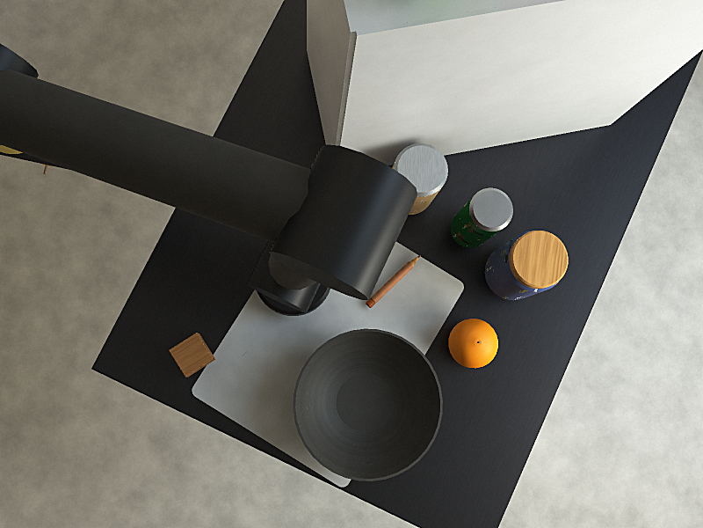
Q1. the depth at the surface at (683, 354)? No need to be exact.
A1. 1865 mm

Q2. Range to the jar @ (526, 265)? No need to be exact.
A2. 959 mm

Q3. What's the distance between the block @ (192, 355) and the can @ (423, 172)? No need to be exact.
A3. 367 mm

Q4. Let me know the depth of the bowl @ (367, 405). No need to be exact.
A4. 1057 mm

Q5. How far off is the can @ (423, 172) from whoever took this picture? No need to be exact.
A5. 982 mm

